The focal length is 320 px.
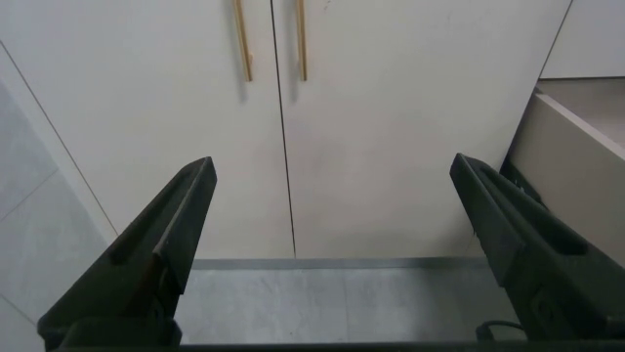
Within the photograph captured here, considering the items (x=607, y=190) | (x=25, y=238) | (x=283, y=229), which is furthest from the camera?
(x=283, y=229)

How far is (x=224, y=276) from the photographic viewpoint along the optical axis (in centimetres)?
86.3

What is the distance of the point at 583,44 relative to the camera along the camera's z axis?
1.535 feet

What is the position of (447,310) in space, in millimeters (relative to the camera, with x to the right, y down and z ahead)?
(337, 326, 789)

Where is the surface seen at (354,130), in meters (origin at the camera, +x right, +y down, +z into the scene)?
(0.074, -0.084, 0.554)

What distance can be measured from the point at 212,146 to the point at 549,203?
1.880 ft

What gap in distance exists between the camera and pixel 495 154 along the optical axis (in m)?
0.588

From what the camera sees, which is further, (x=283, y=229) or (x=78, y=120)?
(x=283, y=229)

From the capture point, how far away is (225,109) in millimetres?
523

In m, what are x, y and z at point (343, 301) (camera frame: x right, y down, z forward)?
(0.079, 0.312, 0.812)

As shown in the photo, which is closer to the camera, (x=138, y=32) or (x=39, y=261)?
(x=138, y=32)

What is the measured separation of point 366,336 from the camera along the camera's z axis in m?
0.744

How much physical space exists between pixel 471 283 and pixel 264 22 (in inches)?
31.46

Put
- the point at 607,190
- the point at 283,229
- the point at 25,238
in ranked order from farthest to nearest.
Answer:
the point at 283,229 > the point at 25,238 > the point at 607,190

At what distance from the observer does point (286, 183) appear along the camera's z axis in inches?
24.72

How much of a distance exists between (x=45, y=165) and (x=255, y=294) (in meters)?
0.531

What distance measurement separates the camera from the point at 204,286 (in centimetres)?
84.4

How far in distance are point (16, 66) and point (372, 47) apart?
1.730 ft

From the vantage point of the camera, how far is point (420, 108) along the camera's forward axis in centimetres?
52.8

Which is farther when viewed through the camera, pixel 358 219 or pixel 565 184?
pixel 358 219

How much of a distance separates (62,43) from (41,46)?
0.030 meters

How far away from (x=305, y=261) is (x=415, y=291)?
29.7cm

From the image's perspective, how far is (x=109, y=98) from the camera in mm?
504
